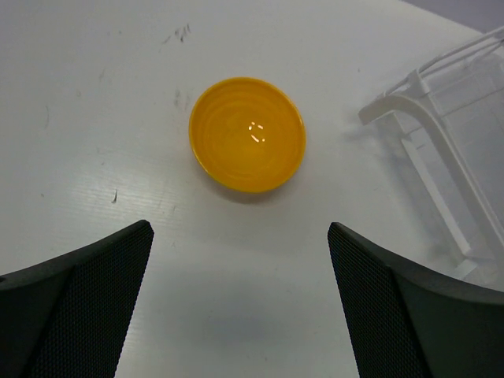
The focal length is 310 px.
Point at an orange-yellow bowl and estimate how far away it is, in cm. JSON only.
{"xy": [247, 135], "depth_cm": 35.1}
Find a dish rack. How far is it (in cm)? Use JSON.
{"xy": [462, 127], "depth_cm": 45.7}
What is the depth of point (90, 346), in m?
0.10
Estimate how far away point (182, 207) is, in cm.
34.3
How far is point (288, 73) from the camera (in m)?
0.40
